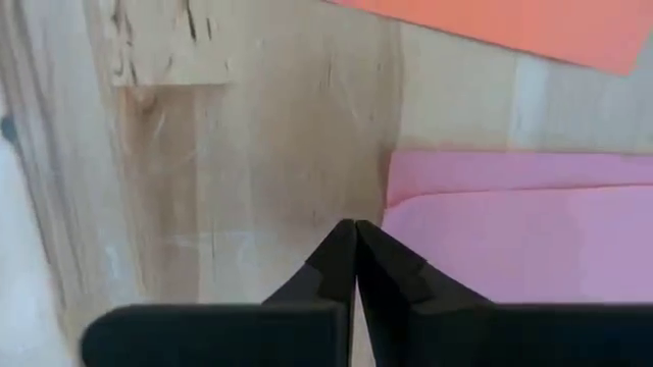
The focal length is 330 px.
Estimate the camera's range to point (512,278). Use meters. 0.117 meters
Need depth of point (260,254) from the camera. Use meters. 0.120 meters
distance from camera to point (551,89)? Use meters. 0.105 meters
